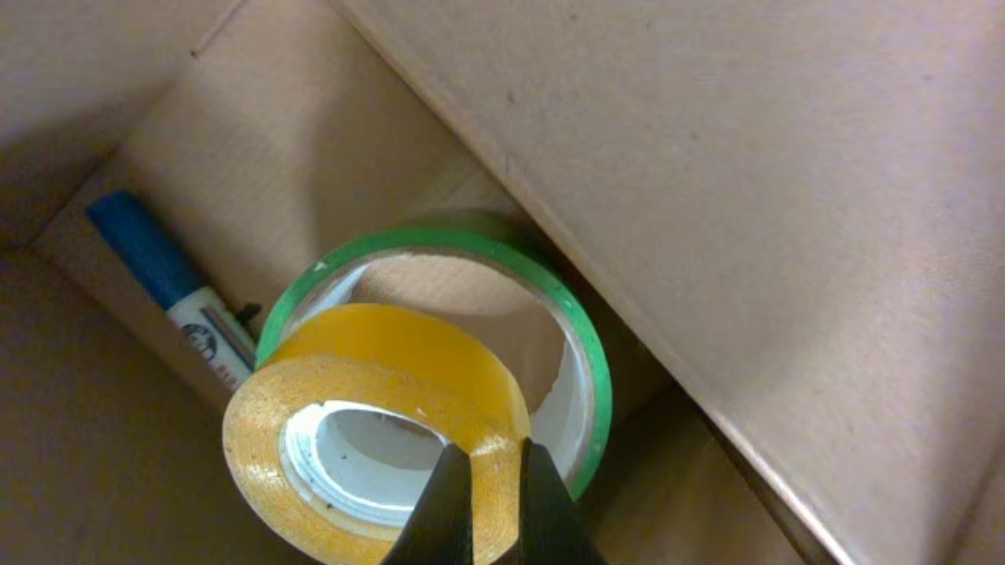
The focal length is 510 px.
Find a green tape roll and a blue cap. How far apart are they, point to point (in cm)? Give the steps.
Green tape roll: pixel (379, 245), depth ≈ 11.9 cm
Blue cap: pixel (151, 256), depth ≈ 16.0 cm
Offset across the image ≈ 8.2 cm
Depth offset = 16.0 - 11.9 = 4.1 cm
Distance = sqrt(offset across the image^2 + depth offset^2) = sqrt(8.2^2 + 4.1^2) = 9.2 cm
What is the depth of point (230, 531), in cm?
15.4
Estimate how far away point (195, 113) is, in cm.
16.1
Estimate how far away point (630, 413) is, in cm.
17.9
